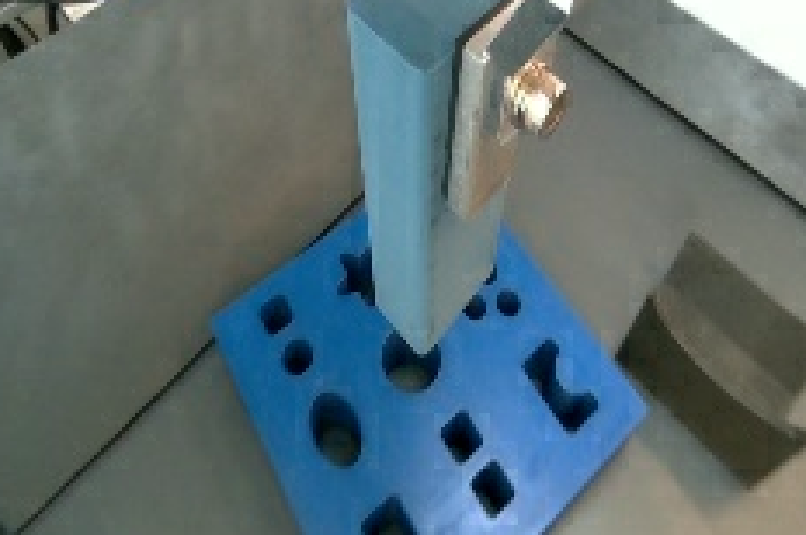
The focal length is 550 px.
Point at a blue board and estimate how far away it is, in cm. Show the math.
Location: (415, 484)
Endpoints: (296, 511), (568, 307)
Size in pixels = sqrt((568 - 296)^2 + (511 - 307)^2) = 340 px
Real size ≈ 22.7 cm
Depth = focal length * real size / size in pixels = 550 * 22.7 / 340 = 36.7 cm
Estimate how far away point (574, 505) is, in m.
0.399
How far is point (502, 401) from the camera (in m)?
0.382
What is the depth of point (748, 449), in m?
0.387
